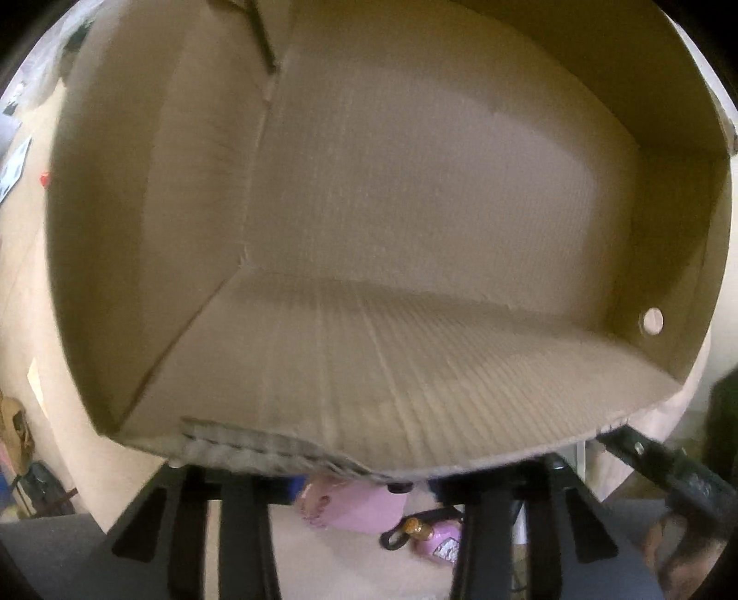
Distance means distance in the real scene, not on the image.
<question>What's the straight distance from the spot at pixel (445,89) over to the spot at pixel (271,445)?</question>
<answer>roughly 13.7 cm</answer>
<question>How far off is the spot at pixel (375,127) from whoever took this picture?</question>
<answer>roughly 9.4 cm</answer>
<question>Which is the closer of the two, the spot at pixel (526,188) or the spot at pixel (271,445)?</question>
<answer>the spot at pixel (271,445)</answer>
<question>How far is the spot at pixel (526,188) from the spot at pixel (544,127)?</question>
<answer>roughly 3.9 cm</answer>
<question>What's the range from the camera to the spot at pixel (544,127)?</question>
<answer>roughly 10.0 cm</answer>
<question>Work out how far the spot at pixel (341,310) is from the camera's viewpoint.</question>
<answer>roughly 9.3 cm</answer>
<question>Looking at this photo, what's the depth of the spot at pixel (445,89)?</question>
<answer>roughly 9.0 cm</answer>
<question>Depth of the spot at pixel (288,248) from the viewer?</question>
<answer>roughly 10.5 cm</answer>
